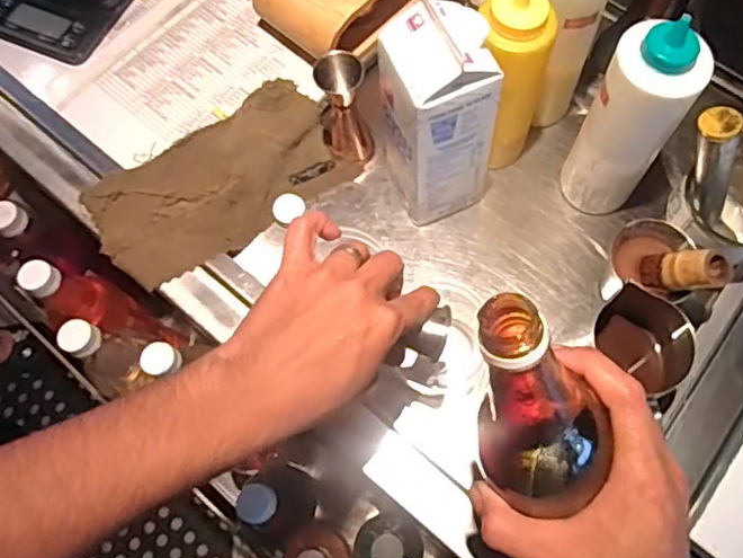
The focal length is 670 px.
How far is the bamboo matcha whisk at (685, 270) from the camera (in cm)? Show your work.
Edge pixels: (639, 276), (731, 268)
Actual span ~ 7.3 cm
Apparent span = sqrt((731 - 639)**2 + (276 - 268)**2) = 92 px
Distance = focal length * actual span / apparent span = 670 * 7.3 / 92 = 53.2 cm
